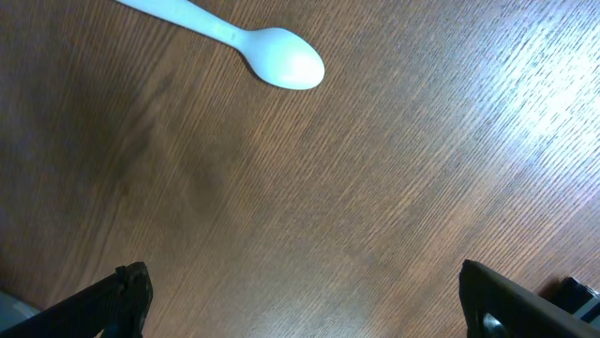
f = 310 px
If this photo were rotated a quarter turn clockwise, would the white spoon at <284, 60> end up above or below the white handle at <190, 19>? -> Below
To shrink the gap between the white handle at <190, 19> and the white spoon at <284, 60>, which way in the picture should the white handle at <190, 19> be slid, right or left? -> Right
